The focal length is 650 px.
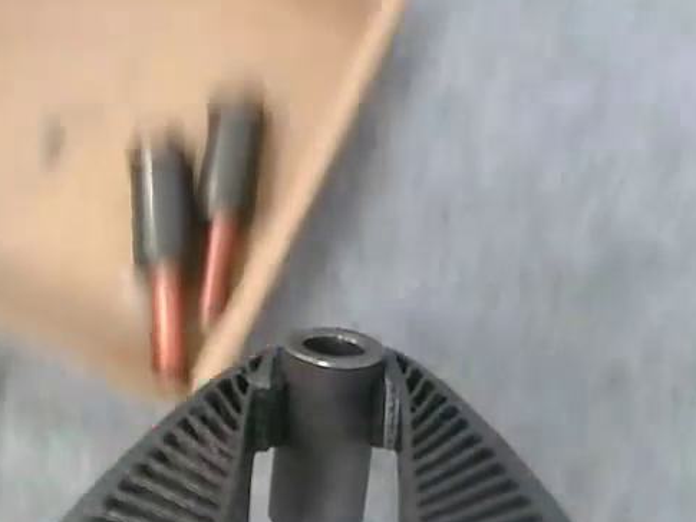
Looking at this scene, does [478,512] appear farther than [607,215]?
No

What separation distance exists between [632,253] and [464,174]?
7.0cm

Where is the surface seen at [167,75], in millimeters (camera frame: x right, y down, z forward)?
(-67, -69, 246)

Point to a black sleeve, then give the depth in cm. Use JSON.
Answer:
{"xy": [323, 435], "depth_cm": 11.2}

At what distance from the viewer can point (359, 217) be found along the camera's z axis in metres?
0.23

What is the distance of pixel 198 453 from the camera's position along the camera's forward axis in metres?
0.10

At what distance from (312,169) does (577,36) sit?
0.527 feet

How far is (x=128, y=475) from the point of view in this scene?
0.09 metres

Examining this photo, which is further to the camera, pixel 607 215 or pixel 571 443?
pixel 607 215

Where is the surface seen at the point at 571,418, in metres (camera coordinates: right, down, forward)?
(0.072, 0.050, 0.205)

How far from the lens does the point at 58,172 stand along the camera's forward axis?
0.22 meters

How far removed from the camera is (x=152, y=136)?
234mm

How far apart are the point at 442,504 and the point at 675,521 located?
5.78 inches

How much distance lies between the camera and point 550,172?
25.2 centimetres

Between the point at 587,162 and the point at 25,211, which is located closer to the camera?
the point at 25,211

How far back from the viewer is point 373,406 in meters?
0.12

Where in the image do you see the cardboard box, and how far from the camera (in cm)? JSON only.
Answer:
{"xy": [29, 49], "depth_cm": 24.1}

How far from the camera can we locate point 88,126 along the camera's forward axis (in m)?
0.23

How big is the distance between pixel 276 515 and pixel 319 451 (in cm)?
1.9
